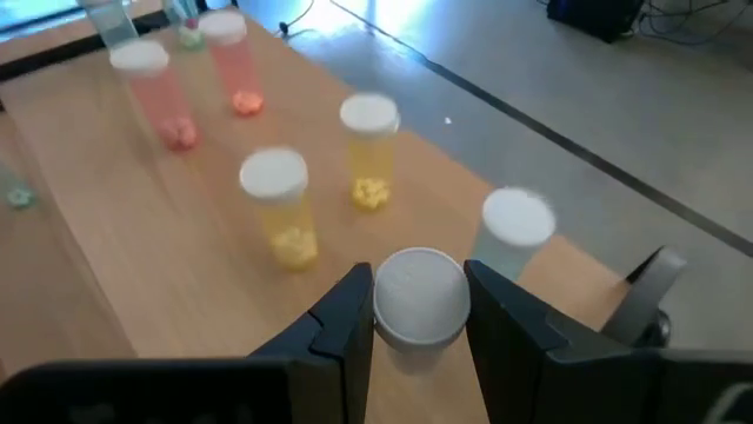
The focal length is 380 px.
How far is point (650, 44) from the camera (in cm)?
231.6
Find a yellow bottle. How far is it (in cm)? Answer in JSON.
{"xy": [273, 170], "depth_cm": 15.2}
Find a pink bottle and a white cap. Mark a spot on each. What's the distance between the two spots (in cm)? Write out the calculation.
Pink bottle: pixel (139, 58), depth ≈ 19.9 cm
White cap: pixel (519, 216), depth ≈ 14.2 cm
Gap across the image ≈ 19.8 cm
Depth gap = 19.9 - 14.2 = 5.7 cm
Distance = √(gap across the image² + depth gap²) = √(19.8² + 5.7²) = 20.6 cm
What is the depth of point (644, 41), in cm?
233.5
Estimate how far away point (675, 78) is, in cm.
209.0
